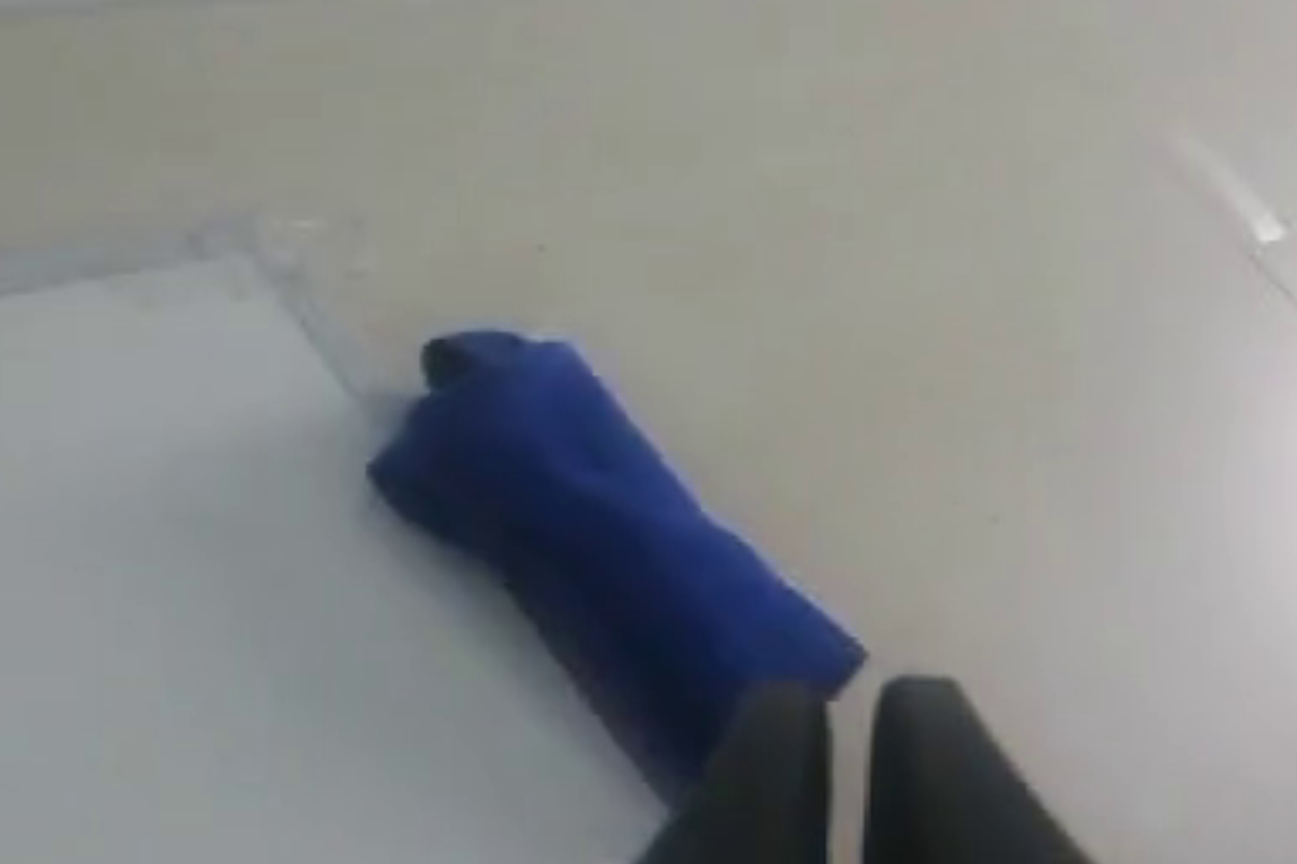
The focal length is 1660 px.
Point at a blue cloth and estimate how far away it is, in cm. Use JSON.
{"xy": [607, 547], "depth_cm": 49.2}
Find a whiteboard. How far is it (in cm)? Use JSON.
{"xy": [52, 713], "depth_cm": 42.2}
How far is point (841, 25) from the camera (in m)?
0.837
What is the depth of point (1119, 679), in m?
0.611
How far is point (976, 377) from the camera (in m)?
0.695
